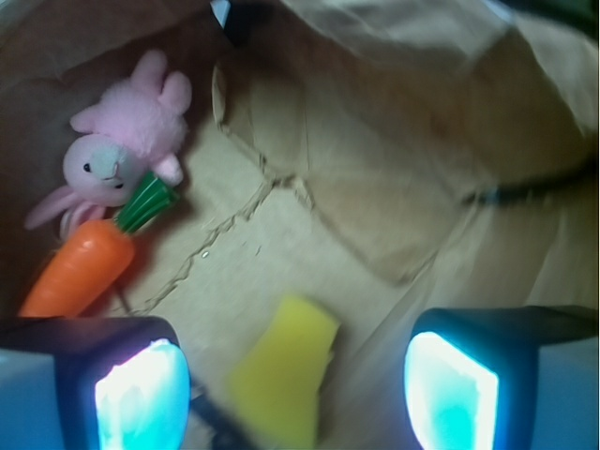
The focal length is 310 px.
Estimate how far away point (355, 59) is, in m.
0.151
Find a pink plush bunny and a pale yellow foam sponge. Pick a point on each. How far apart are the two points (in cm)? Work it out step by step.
Pink plush bunny: at (136, 128), depth ≈ 14.4 cm
Pale yellow foam sponge: at (274, 384), depth ≈ 14.0 cm
Gap in the image plane ≈ 13.6 cm
Depth gap = 14.4 - 14.0 = 0.4 cm
Straight-line distance = sqrt(gap in the image plane^2 + depth gap^2) = sqrt(13.6^2 + 0.4^2) = 13.6 cm
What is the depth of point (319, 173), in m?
0.158
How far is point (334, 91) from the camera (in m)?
0.161
